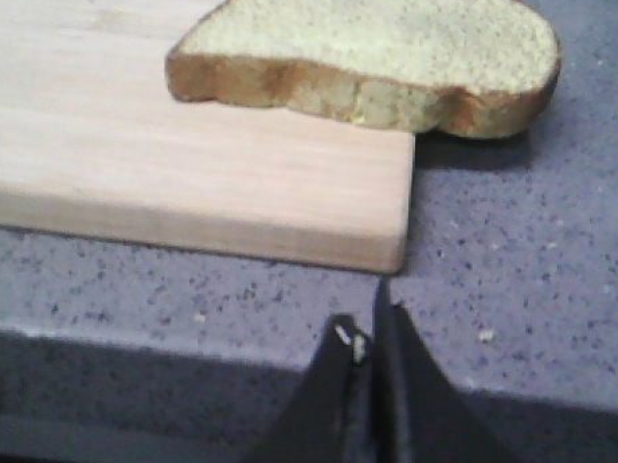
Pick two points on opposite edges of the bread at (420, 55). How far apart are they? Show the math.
True size ≈ 14.1 cm
Edges: (196, 24), (557, 75)
Apparent size = √((557 − 196)² + (75 − 24)²) = 365 px
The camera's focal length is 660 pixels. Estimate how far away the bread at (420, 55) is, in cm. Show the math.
Distance = focal length × true size ÷ apparent size = 660 × 14.1 ÷ 365 = 25.5 cm
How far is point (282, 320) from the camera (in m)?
0.18
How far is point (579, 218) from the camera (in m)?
0.23
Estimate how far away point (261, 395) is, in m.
0.18
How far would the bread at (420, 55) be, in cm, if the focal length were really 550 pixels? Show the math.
Distance = focal length × true size ÷ apparent size = 550 × 14.1 ÷ 365 = 21.2 cm
